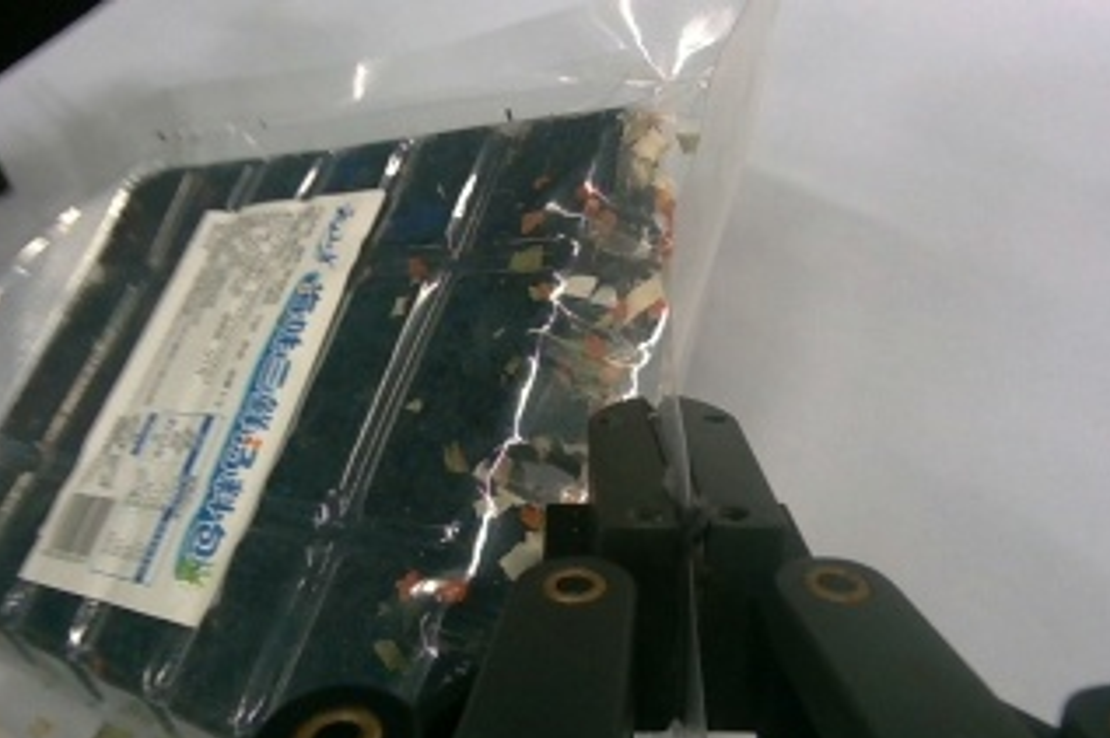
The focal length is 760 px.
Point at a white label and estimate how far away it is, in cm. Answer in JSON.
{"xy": [162, 494], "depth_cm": 17.0}
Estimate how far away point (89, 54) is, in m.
0.327
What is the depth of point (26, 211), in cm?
27.6
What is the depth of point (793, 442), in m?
0.150
